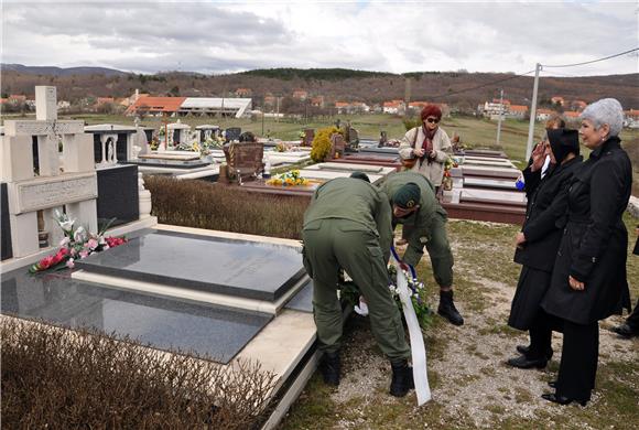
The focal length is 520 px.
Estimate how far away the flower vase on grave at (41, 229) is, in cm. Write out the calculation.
Opposite edges: (41, 210), (44, 248)
Physical size ~ 36.5 cm
Apparent size = sqrt((44 - 41)**2 + (248 - 210)**2) = 38 px
Depth = focal length * physical size / apparent size = 520 * 36.5 / 38 = 499.5 cm
